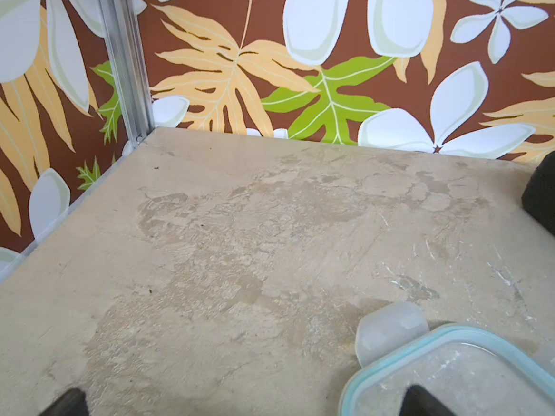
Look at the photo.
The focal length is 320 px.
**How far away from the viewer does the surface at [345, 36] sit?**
451mm

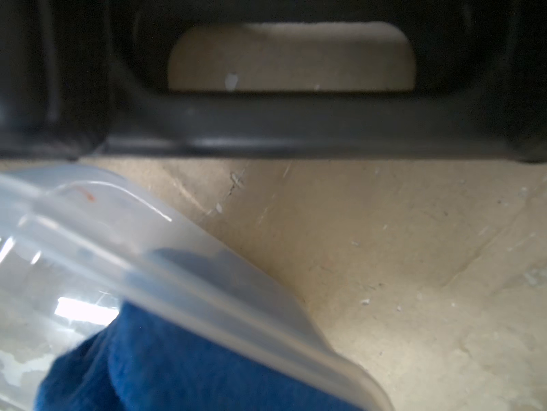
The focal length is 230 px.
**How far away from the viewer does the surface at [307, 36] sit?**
83mm

